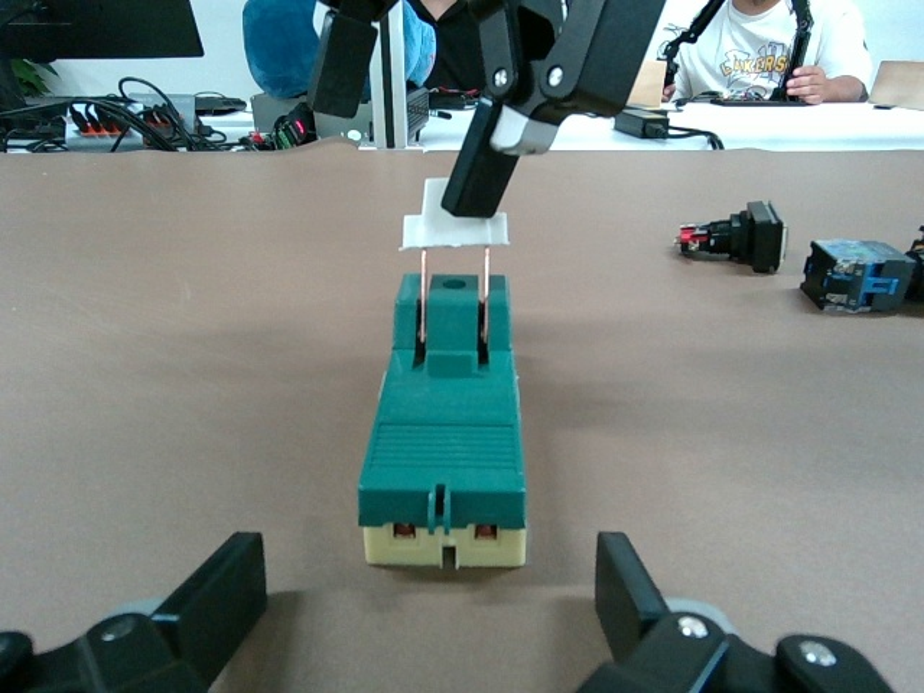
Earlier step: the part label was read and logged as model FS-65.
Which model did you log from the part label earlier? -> The model logged from the label was FS-65.
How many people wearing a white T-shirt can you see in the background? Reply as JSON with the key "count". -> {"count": 1}
End effector frame, image vertical: up or down toward the spot @ (441, 433)? Return JSON. -> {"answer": "up"}
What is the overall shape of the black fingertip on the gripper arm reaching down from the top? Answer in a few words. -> A long rectangular block
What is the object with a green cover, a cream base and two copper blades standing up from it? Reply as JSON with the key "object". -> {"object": "knife switch"}
